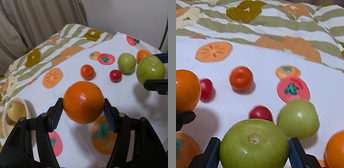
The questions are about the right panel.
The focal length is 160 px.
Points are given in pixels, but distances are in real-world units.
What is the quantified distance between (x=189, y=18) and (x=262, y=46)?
0.598 metres

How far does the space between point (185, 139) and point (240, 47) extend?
0.229 meters

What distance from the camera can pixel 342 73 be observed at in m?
0.299

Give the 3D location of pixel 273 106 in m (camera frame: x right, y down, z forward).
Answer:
(0.020, 0.034, 0.240)

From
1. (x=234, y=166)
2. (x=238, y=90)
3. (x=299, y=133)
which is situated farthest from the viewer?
(x=238, y=90)

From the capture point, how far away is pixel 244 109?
0.234 metres

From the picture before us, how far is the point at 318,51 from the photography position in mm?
623

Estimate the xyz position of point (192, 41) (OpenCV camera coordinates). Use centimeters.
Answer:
(-17.4, -11.6, 37.6)

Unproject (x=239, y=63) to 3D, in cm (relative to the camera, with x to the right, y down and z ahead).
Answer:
(-3.9, -4.0, 30.7)

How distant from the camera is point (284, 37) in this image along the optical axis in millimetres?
710

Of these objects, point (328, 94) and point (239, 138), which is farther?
point (328, 94)

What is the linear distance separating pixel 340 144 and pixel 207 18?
947 mm

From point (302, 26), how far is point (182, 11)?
0.849 m

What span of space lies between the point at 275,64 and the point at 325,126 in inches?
6.02

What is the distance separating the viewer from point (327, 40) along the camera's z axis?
26.12 inches

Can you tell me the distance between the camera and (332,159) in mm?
155

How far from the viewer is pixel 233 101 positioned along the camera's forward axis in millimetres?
244

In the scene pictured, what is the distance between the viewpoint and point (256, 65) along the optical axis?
0.304 metres

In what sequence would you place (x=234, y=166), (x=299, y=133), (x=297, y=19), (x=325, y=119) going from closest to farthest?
(x=234, y=166), (x=299, y=133), (x=325, y=119), (x=297, y=19)

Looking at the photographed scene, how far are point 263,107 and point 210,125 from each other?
0.264 ft

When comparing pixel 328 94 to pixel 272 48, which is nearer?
pixel 328 94

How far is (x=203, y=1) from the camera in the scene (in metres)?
1.168

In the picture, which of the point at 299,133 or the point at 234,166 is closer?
the point at 234,166
